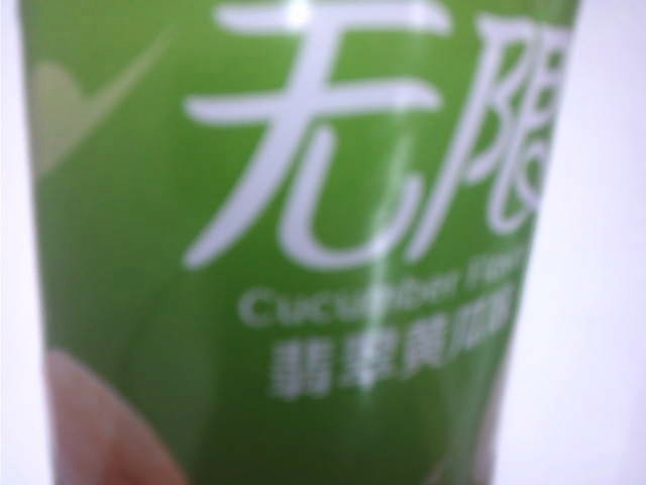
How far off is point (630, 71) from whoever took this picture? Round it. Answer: roughly 0.22m
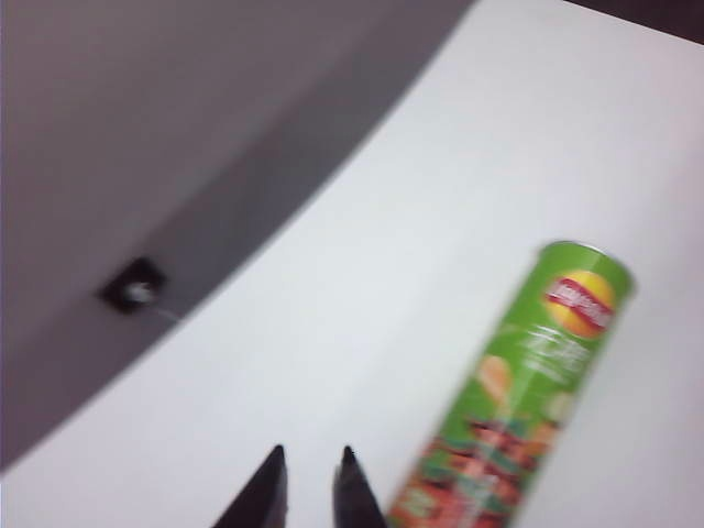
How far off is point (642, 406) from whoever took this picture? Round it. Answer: roughly 0.34m
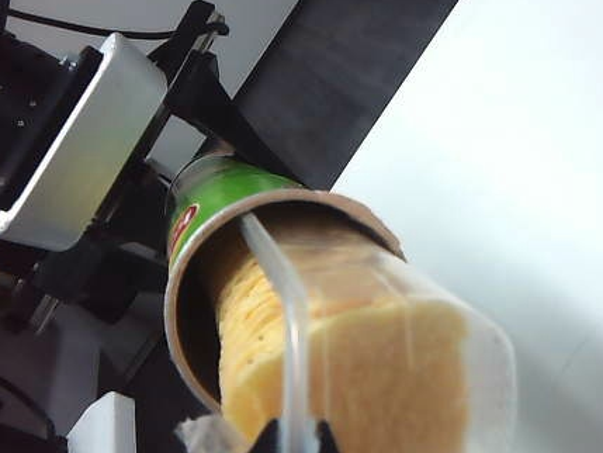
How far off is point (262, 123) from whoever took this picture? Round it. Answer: roughly 3.12m
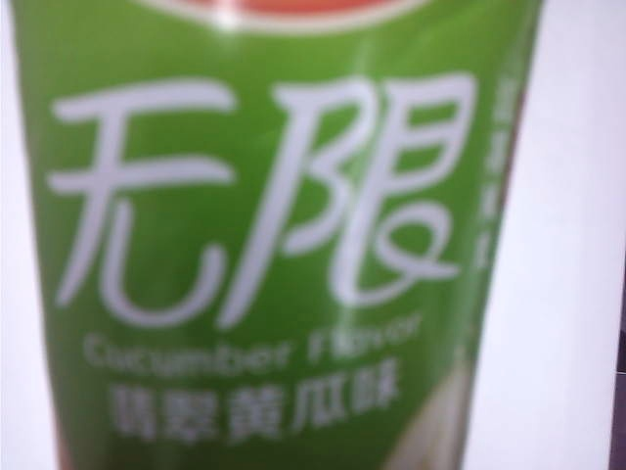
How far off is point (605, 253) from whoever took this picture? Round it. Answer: roughly 0.26m
